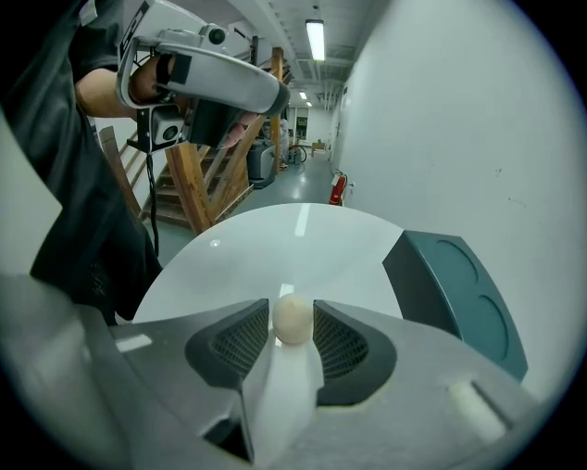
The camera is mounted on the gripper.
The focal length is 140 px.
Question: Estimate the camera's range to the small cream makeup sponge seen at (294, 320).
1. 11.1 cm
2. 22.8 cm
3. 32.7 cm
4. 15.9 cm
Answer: 1.

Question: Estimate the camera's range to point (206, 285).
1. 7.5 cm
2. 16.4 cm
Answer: 2.

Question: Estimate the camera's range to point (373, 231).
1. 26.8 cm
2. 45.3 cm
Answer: 1.

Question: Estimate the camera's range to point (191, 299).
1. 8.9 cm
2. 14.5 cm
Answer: 2.

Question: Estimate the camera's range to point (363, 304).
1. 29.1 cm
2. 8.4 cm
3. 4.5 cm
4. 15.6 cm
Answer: 4.

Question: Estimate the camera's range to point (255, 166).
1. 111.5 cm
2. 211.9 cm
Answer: 2.

